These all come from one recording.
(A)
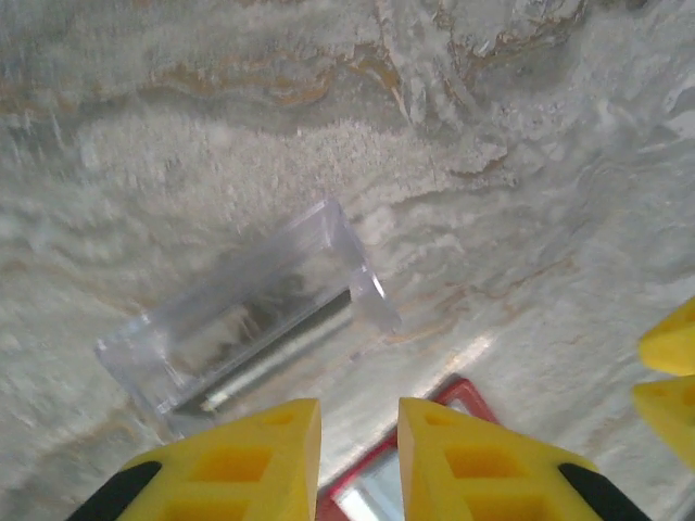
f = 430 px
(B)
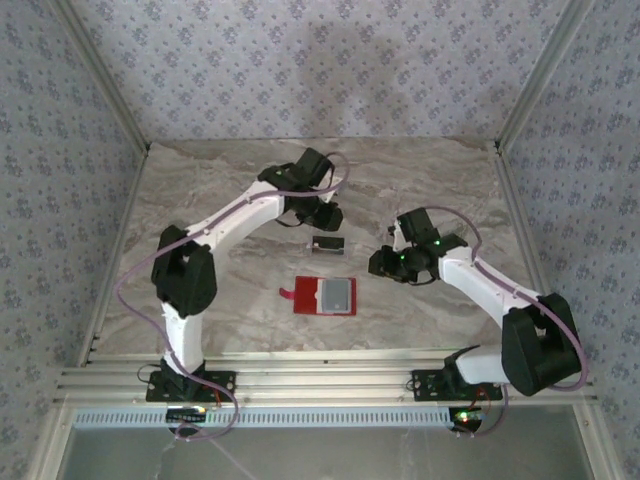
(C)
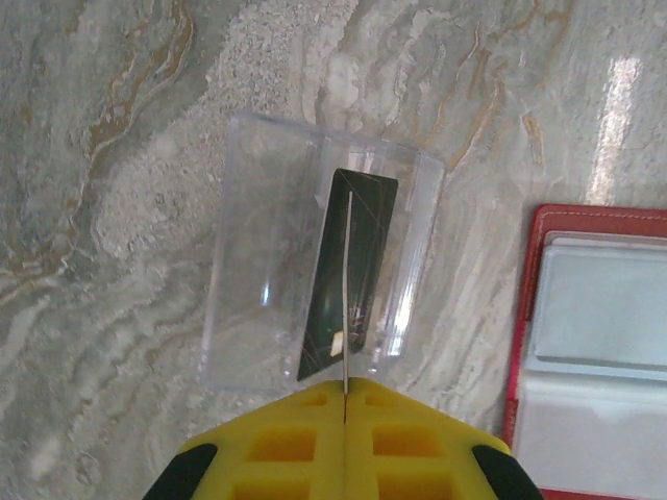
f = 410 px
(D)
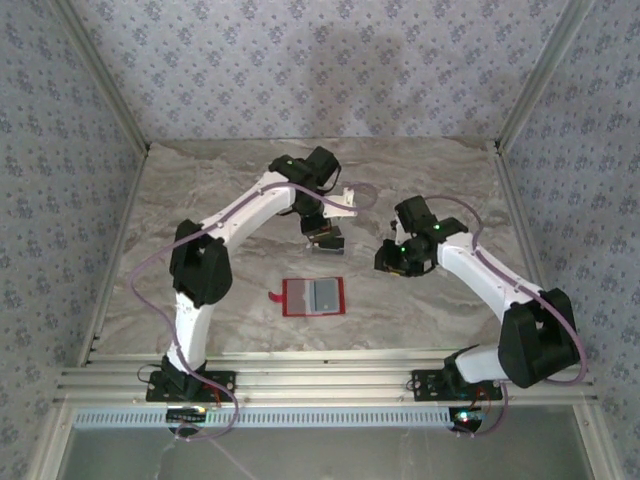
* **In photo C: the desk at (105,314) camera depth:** 221 millimeters.
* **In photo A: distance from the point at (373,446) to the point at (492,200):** 158 millimeters.
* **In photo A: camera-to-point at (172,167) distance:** 209 millimeters.
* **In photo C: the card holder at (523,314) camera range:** 202 millimeters.
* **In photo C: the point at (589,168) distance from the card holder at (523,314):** 75 millimeters.
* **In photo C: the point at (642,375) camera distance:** 196 millimeters.
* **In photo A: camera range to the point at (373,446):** 238 millimeters.
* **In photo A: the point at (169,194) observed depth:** 209 millimeters.
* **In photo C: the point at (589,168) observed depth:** 189 millimeters.
